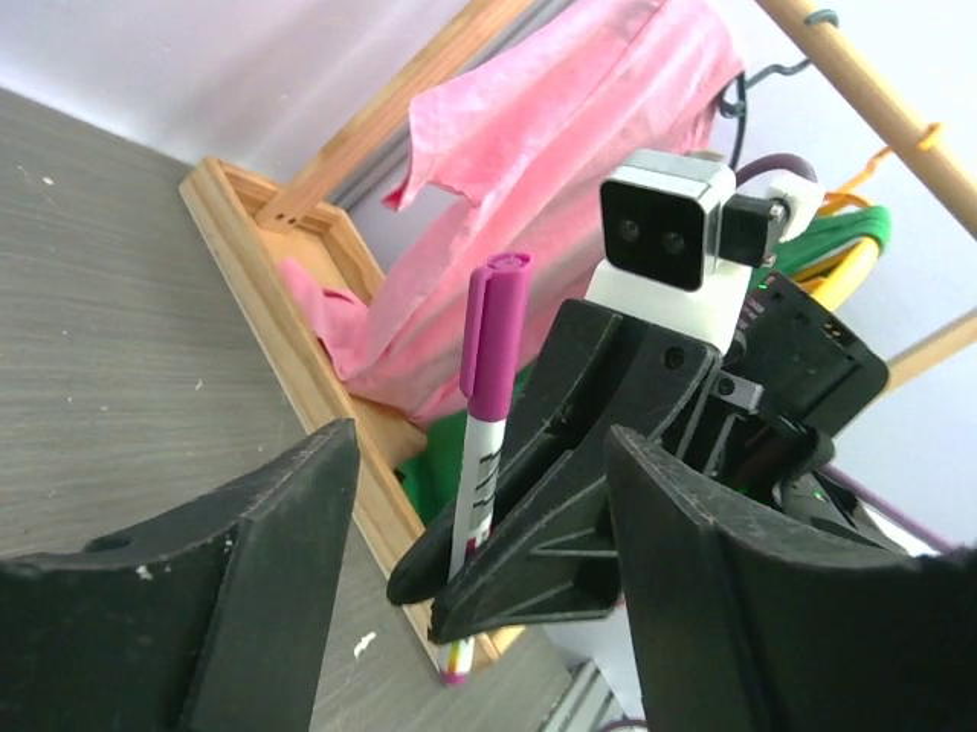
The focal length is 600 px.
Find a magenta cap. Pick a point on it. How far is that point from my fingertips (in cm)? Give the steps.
Where the fingertips would meet: pixel (480, 437), depth ≈ 14.9 cm
Magenta cap: pixel (499, 282), depth ≈ 13.5 cm
Ahead = object depth - fingertip depth = 13.5 - 14.9 = -1.4 cm
Right of the fingertips ≈ 0.5 cm
Down from the fingertips ≈ -3.6 cm
Total distance = √(ahead² + right² + down²) = √((-1.4)² + 0.5² + (-3.6)²) = 3.9 cm
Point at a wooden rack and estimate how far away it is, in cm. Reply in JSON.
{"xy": [241, 243], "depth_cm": 59.5}
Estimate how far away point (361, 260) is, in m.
0.80
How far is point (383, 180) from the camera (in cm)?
89.2
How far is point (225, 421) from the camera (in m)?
0.49
